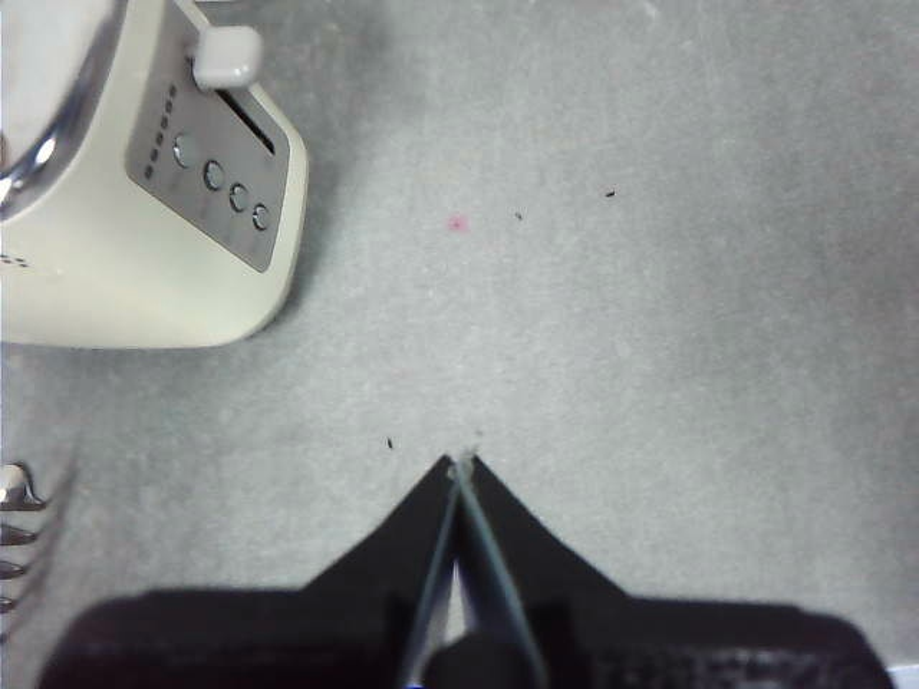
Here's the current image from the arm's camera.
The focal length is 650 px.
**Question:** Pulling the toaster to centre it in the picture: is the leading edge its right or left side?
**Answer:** right

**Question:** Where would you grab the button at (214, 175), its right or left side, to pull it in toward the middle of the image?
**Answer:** right

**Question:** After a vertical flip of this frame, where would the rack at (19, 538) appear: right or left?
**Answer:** left

